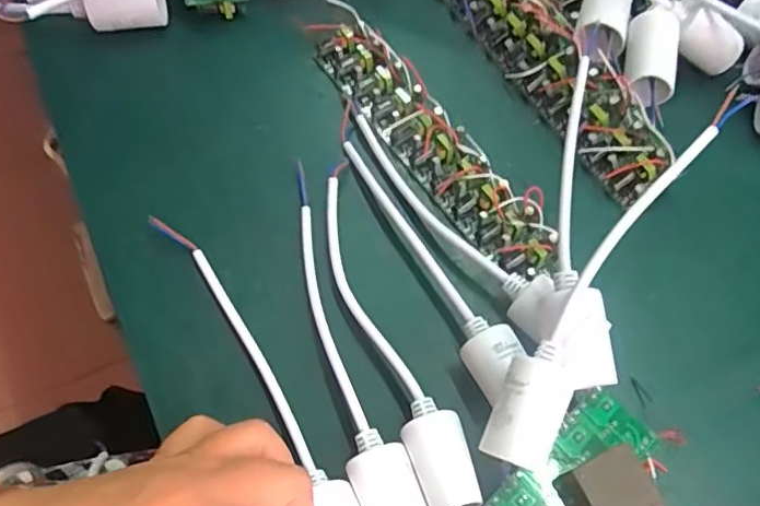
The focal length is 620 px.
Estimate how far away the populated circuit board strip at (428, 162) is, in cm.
34.9
